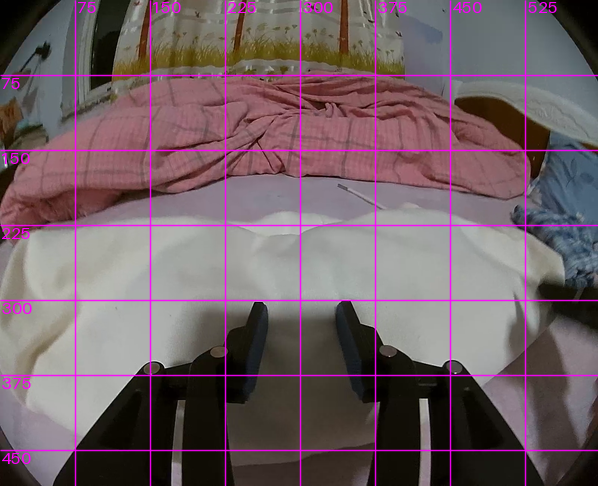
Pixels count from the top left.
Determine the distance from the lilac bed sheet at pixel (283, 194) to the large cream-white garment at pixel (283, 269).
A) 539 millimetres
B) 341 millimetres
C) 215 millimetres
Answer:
C
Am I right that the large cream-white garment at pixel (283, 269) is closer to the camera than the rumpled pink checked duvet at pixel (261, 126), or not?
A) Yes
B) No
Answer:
A
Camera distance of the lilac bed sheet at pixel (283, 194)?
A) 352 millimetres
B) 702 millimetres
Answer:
A
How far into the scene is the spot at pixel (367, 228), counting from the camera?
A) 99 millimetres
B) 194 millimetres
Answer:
B
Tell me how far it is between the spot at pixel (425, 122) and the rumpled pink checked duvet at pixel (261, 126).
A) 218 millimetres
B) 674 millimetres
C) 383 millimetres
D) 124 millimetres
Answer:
C
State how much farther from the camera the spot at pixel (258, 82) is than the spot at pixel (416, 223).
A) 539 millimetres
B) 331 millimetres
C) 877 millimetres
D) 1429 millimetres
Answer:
B
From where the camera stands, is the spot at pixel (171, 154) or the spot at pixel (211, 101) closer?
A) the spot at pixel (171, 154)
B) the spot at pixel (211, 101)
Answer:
A
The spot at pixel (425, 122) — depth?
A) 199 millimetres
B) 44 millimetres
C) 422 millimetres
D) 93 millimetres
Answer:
C
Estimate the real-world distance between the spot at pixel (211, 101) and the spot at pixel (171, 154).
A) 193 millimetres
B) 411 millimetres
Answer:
A
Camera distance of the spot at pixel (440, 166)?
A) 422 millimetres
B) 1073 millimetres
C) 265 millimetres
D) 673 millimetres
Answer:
A
